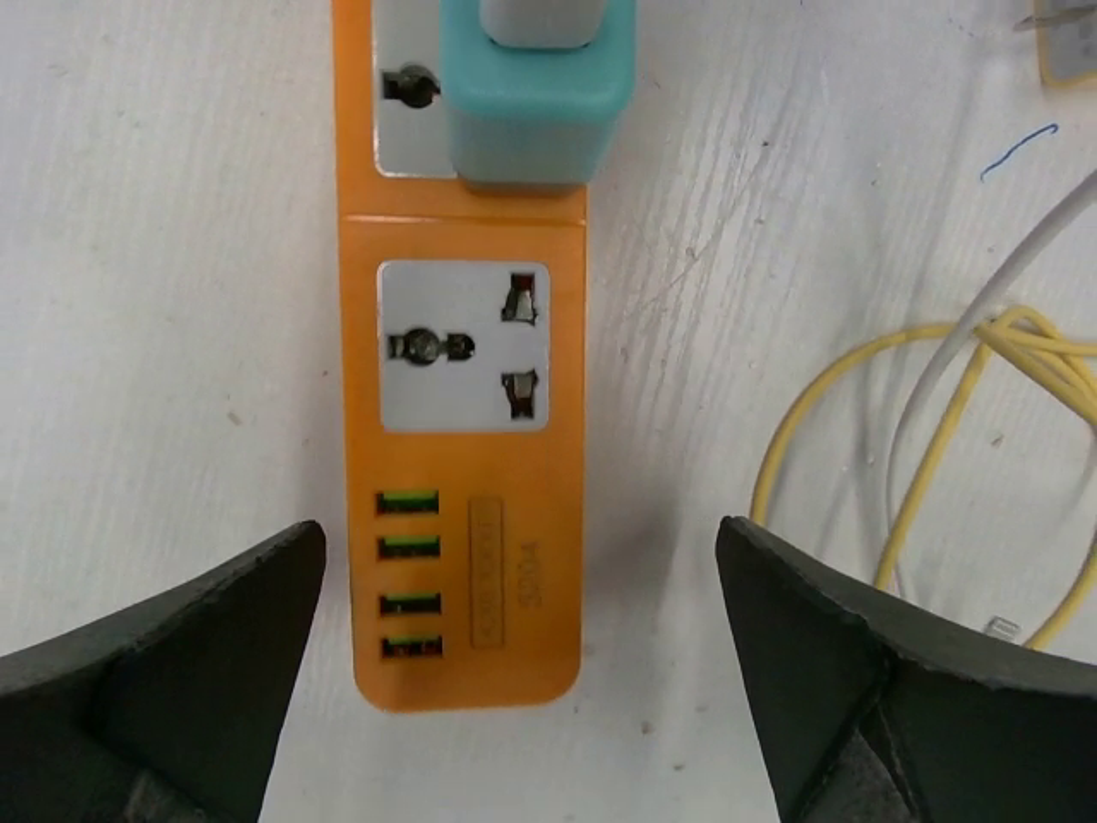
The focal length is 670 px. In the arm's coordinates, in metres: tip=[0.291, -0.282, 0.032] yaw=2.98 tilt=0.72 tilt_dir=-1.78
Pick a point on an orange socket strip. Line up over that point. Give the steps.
Orange socket strip: at (489, 635)
Where the gripper would land: (522, 527)
Gap right in the picture ≈ -0.007 m
Gap up in the picture ≈ -0.021 m
Picture right, in the arm's axes = (cos(yaw), sin(yaw)) = (cos(2.98), sin(2.98)) = (-0.987, 0.161)
Picture up, in the arm's axes = (-sin(yaw), cos(yaw)) = (-0.161, -0.987)
Move = gap right × picture right + gap up × picture up = -0.007 × (-0.987, 0.161) + (-0.021) × (-0.161, -0.987) = (0.010, 0.020) m
Goal = tip + move = (0.291, -0.282) + (0.010, 0.020) = (0.301, -0.262) m
Length of the move = √(0.010² + 0.020²) = 0.022 m
Lined up already (within 0.02 m)? 0.022 ≥ 0.02, so no
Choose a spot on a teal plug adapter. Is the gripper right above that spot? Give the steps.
Teal plug adapter: at (532, 112)
Where the gripper would land: (522, 527)
Gap right in the picture ≈ 0.000 m
Gap up in the picture ≈ 0.072 m
Picture right, in the arm's axes = (cos(yaw), sin(yaw)) = (cos(2.98), sin(2.98)) = (-0.987, 0.161)
Picture up, in the arm's axes = (-sin(yaw), cos(yaw)) = (-0.161, -0.987)
Move = gap right × picture right + gap up × picture up = 0.000 × (-0.987, 0.161) + 0.072 × (-0.161, -0.987) = (-0.012, -0.071) m
Goal = tip + move = (0.291, -0.282) + (-0.012, -0.071) = (0.279, -0.353) m
Length of the move = √((-0.012)² + (-0.071)²) = 0.072 m
Lined up (within 0.02 m)? 0.072 ≥ 0.02, so no
